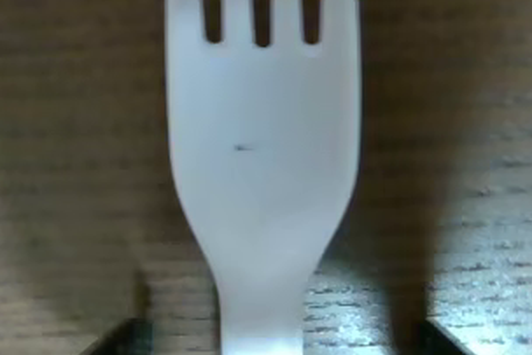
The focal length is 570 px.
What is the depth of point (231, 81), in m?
0.074
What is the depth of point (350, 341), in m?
0.095
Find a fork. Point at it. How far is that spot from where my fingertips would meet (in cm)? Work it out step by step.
Where the fingertips would meet: pixel (264, 350), depth ≈ 9.5 cm
Fork: pixel (263, 98), depth ≈ 7.5 cm
Ahead = object depth - fingertip depth = 7.5 - 9.5 = -2.0 cm
Right of the fingertips ≈ 0.0 cm
Down from the fingertips ≈ -4.0 cm
Straight-line distance = √(ahead² + right² + down²) = √((-2.0)² + 0.0² + (-4.0)²) = 4.5 cm
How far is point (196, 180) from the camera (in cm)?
7.9
